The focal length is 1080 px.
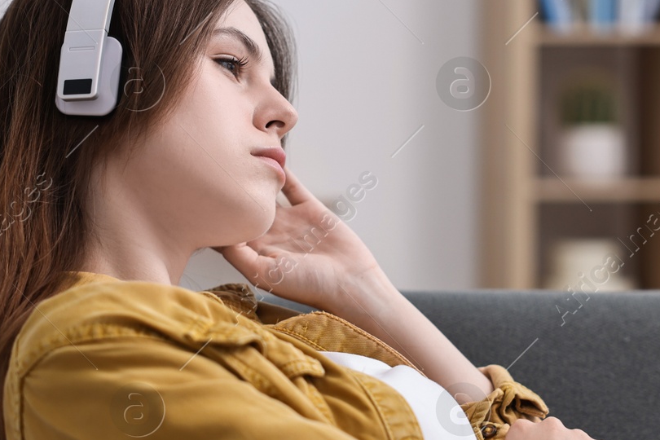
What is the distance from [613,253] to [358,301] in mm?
2327

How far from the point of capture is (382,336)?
1.14 metres

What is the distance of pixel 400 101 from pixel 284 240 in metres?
2.22

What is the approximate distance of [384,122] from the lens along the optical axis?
133 inches

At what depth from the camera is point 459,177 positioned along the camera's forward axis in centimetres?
342

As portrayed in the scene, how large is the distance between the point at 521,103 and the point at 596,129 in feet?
0.81

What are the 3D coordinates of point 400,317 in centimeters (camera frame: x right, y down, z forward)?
(7, 10, 113)

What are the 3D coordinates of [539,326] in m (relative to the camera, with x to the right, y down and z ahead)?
(0.24, 0.12, 1.24)

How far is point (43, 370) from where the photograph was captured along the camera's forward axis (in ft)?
2.43

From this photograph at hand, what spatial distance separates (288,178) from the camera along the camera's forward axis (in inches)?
46.0

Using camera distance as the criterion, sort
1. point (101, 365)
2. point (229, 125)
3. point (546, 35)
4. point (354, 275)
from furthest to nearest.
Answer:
1. point (546, 35)
2. point (354, 275)
3. point (229, 125)
4. point (101, 365)

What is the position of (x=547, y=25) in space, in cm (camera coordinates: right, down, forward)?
(63, -56, 317)

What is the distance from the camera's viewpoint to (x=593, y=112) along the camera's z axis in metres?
3.23

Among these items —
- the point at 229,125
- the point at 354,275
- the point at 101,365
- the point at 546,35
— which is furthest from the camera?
the point at 546,35

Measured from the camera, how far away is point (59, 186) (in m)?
0.94

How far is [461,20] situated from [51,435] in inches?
112

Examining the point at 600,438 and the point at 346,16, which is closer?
the point at 600,438

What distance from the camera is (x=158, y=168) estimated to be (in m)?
0.93

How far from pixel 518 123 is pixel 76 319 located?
254cm

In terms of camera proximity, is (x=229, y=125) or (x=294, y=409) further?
(x=229, y=125)

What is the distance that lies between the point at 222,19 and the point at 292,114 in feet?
0.36

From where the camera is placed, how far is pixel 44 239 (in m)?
0.91

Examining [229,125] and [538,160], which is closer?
[229,125]
